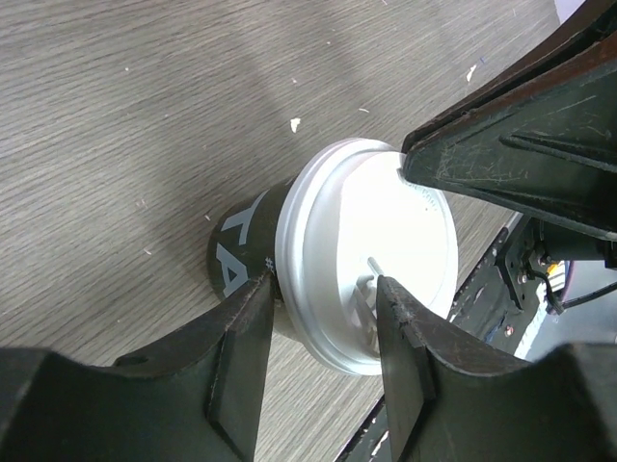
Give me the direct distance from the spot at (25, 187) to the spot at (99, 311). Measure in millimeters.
59 millimeters
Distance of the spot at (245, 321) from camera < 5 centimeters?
nope
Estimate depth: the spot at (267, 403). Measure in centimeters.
23.4 centimeters
